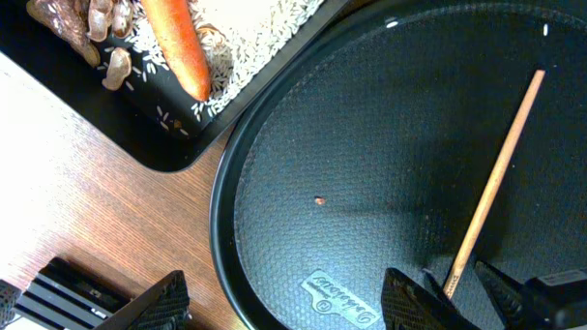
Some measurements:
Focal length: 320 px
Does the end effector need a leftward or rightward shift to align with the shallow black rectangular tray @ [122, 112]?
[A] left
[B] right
[A]
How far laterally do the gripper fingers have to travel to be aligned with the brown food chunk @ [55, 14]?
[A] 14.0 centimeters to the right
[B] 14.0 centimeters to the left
[B]
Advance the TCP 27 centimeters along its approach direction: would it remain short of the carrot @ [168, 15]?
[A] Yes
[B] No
[B]
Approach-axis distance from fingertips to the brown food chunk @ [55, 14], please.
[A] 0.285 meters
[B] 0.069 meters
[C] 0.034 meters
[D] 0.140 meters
[D]
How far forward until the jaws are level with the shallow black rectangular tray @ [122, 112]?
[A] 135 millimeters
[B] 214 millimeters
[A]
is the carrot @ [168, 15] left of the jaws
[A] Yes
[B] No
[A]
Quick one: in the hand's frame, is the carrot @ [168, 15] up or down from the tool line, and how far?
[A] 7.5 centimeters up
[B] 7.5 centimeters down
[A]
